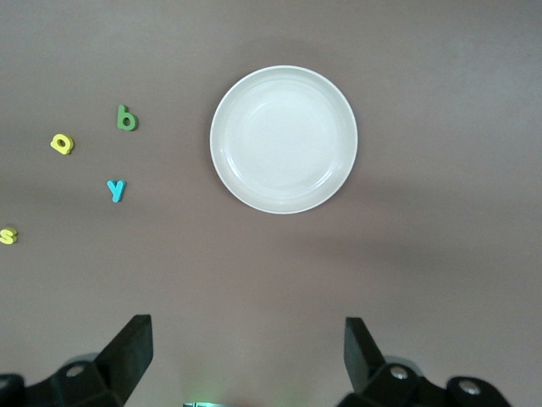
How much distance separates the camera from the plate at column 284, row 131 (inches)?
Approx. 17.9 in
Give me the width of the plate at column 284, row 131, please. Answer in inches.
Approx. 7.8 in
